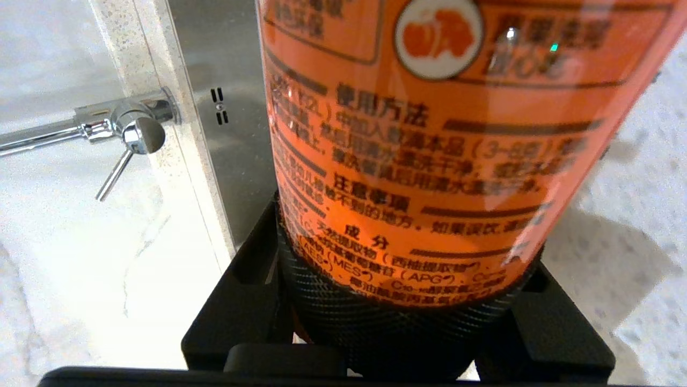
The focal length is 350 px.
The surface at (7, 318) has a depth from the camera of 497 mm.
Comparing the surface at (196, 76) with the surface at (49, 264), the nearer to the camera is the surface at (196, 76).
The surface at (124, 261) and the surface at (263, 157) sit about 295 mm from each other.
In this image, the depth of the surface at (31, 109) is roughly 404 mm.
